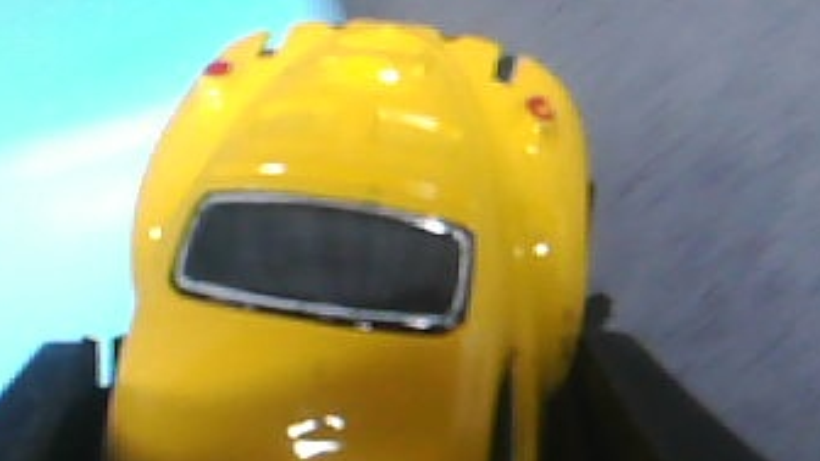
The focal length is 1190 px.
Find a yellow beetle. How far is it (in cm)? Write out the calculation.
Position in the image: (362, 242)
Edges: (118, 386), (537, 432)
Apparent size = sqrt((537 - 118)**2 + (432 - 386)**2) = 422 px
Actual size ~ 3.9 cm
Depth = focal length * actual size / apparent size = 1190 * 3.9 / 422 = 11.0 cm
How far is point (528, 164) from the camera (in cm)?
11.6
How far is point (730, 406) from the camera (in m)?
0.321
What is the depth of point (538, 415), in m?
0.114
